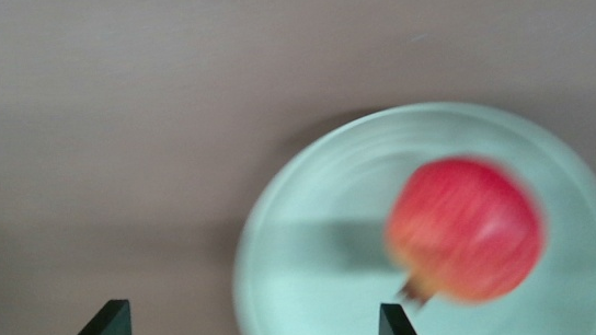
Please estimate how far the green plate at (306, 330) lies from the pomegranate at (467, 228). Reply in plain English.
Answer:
About 139 mm apart.
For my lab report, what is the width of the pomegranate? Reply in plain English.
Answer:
Looks like 79 mm.
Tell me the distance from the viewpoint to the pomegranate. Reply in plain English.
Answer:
The camera is 205 mm from the pomegranate.
